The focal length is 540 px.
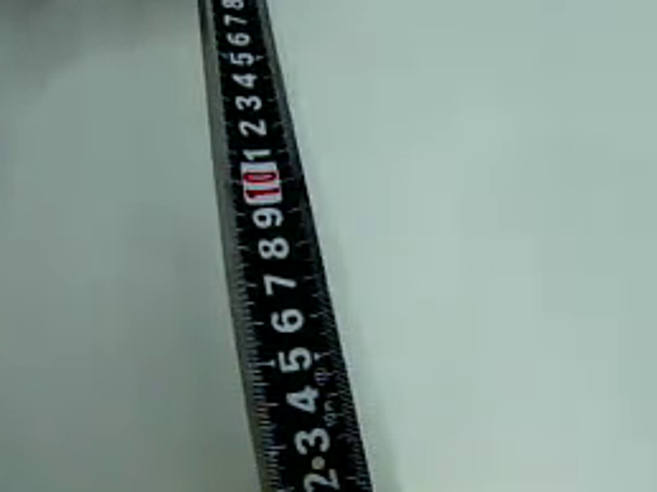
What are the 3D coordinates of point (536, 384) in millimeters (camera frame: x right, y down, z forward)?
(55, 36, 130)

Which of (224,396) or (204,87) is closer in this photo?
(224,396)

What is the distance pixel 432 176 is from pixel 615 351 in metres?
0.072

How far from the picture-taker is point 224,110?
0.146m

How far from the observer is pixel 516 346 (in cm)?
13.4

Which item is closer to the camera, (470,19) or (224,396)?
(224,396)

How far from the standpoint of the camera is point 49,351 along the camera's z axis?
143 millimetres

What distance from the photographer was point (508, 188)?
0.150 meters

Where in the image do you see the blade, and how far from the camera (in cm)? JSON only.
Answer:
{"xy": [277, 315], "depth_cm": 12.2}

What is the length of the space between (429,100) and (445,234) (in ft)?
0.149

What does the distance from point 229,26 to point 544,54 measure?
0.346 ft

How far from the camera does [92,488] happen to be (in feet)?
0.420

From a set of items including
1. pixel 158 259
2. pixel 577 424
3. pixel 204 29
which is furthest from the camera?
pixel 204 29

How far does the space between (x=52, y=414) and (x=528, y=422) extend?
0.437ft

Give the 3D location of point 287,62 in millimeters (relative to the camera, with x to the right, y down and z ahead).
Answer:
(-14, -61, 171)

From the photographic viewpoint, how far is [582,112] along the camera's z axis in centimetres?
15.8

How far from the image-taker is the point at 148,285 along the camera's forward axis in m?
0.147

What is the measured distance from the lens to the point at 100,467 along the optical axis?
130 mm
